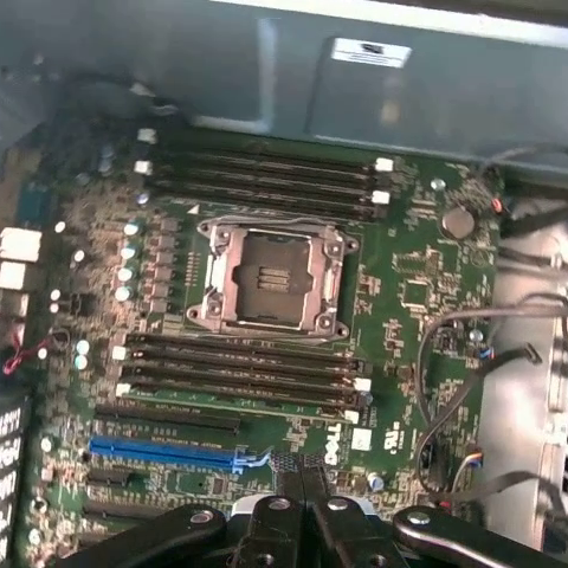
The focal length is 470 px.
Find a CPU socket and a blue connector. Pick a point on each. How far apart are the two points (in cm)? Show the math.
CPU socket: pixel (273, 269), depth ≈ 29.8 cm
Blue connector: pixel (124, 449), depth ≈ 28.6 cm
Gap in the image plane ≈ 14.4 cm
Depth gap = 29.8 - 28.6 = 1.2 cm
Distance = √(gap in the image plane² + depth gap²) = √(14.4² + 1.2²) = 14.4 cm
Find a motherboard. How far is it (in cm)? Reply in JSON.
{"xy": [239, 295], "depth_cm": 29.6}
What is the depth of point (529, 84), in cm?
19.8
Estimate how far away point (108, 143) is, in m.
0.296
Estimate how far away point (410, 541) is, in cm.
8.5
